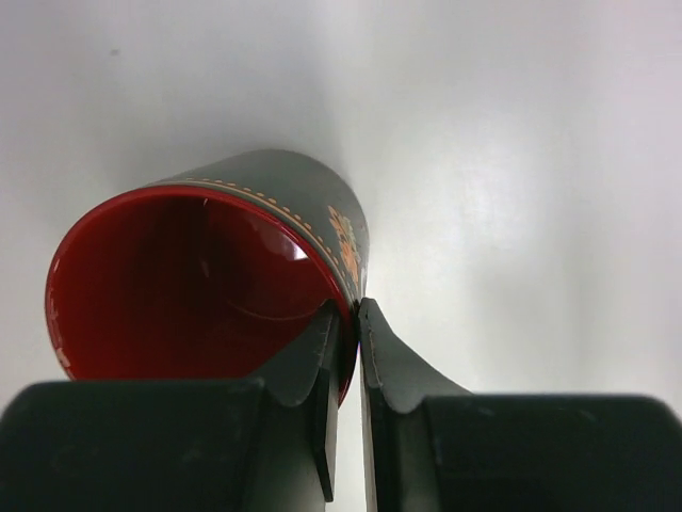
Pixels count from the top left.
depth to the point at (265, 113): 22.5cm
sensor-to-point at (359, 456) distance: 30.1cm
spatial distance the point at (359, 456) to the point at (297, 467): 26.4cm
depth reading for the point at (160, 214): 17.6cm
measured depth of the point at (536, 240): 26.4cm
